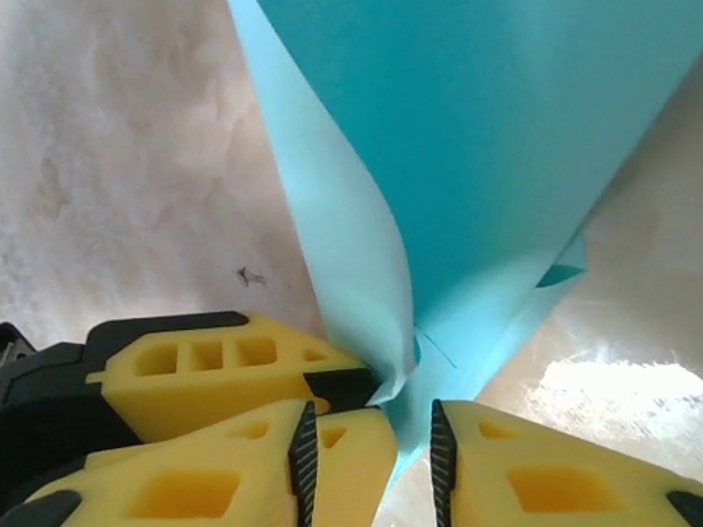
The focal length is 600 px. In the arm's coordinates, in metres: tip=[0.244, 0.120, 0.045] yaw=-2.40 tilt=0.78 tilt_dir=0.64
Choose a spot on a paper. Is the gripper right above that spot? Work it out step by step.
Paper: at (470, 14)
Spot straight below the gripper: (491, 342)
Offset right in the picture ≈ -0.008 m
Offset up in the picture ≈ 0.061 m
Picture right, in the arm's axes = (cos(yaw), sin(yaw)) = (cos(-2.40), sin(-2.40)) = (-0.737, -0.675)
Picture up, in the arm's axes = (-sin(yaw), cos(yaw)) = (0.675, -0.737)
Move = offset right · picture right + offset up · picture up = -0.008 · (-0.737, -0.675) + 0.061 · (0.675, -0.737) = (0.047, -0.040) m
Target = tip + move = (0.244, 0.120) + (0.047, -0.040) = (0.291, 0.080) m
Distance to move = √(0.047² + (-0.040)²) = 0.062 m
Lined up (within 0.02 m)? 0.062 ≥ 0.02, so no
